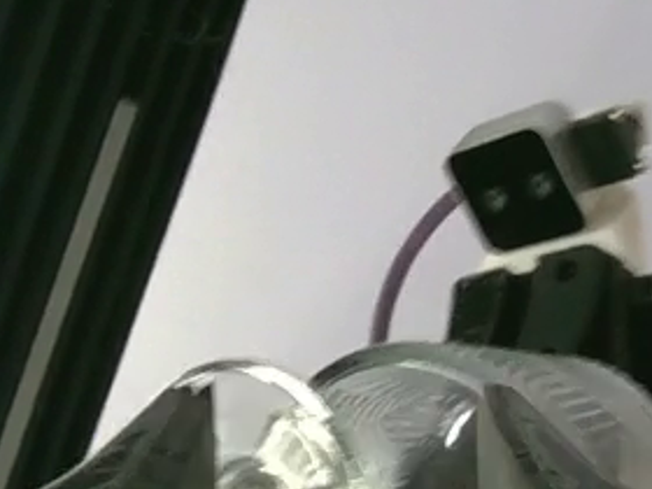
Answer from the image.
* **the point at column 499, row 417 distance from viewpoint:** 0.13 m
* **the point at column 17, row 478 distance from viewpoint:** 2.80 m
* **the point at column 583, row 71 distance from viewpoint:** 0.86 m
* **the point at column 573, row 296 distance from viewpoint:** 0.29 m
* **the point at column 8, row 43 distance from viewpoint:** 2.29 m
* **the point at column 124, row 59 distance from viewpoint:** 2.65 m
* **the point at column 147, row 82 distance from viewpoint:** 2.76 m
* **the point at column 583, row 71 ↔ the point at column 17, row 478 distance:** 2.35 m
